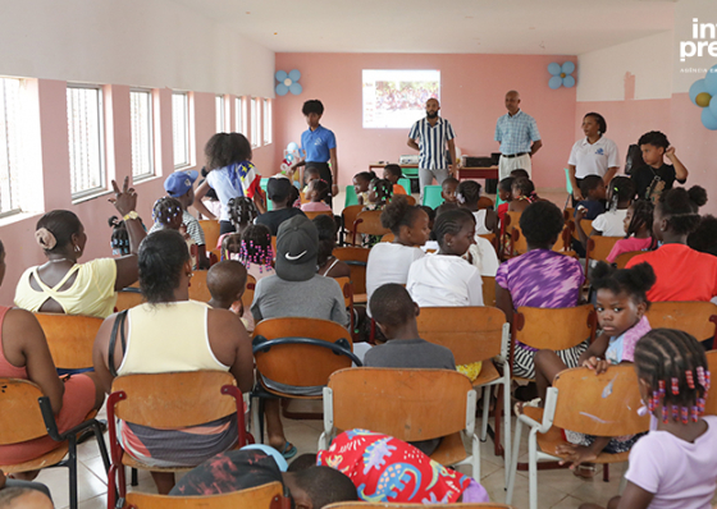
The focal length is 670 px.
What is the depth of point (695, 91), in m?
6.846
